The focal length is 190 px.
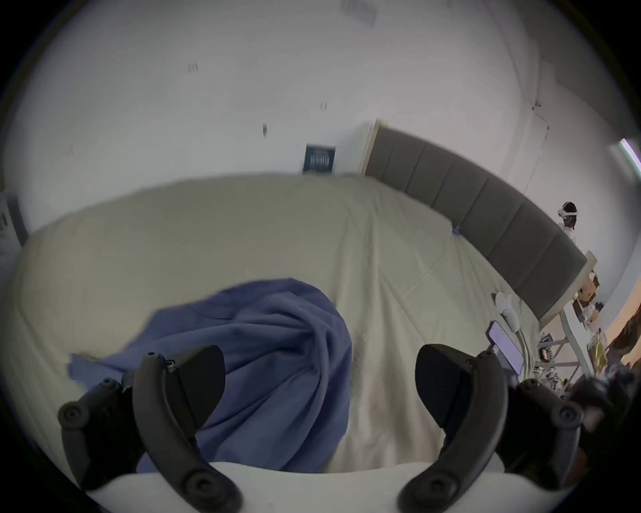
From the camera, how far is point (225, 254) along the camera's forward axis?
38.6 centimetres

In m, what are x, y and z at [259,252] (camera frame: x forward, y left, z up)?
(0.416, 0.138, 0.011)

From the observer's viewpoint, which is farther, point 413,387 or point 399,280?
point 399,280

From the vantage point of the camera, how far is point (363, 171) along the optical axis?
1.044 metres

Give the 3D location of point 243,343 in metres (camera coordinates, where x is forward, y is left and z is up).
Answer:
(0.202, 0.092, -0.103)

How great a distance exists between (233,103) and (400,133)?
0.789 m

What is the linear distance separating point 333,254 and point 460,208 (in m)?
0.565

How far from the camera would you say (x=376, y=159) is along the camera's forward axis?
3.026 ft

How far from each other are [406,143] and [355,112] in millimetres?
346

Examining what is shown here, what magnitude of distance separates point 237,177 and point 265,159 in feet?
0.533

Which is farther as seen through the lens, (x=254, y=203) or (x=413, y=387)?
(x=254, y=203)

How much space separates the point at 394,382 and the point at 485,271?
0.584 meters

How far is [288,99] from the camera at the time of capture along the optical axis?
0.662 m

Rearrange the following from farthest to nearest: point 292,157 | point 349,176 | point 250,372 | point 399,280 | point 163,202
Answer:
1. point 349,176
2. point 292,157
3. point 163,202
4. point 399,280
5. point 250,372

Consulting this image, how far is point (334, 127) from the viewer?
858 millimetres

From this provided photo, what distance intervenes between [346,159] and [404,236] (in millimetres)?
675

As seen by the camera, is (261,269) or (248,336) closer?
(248,336)

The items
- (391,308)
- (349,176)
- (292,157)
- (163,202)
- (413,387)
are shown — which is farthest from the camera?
(349,176)

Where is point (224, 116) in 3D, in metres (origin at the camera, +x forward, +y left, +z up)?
(0.588, 0.406, 0.592)

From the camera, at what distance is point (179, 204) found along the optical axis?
0.520m

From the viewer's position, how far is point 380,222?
63.8cm

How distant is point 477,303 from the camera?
16.58 inches

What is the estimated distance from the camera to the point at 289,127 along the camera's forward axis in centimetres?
76.1
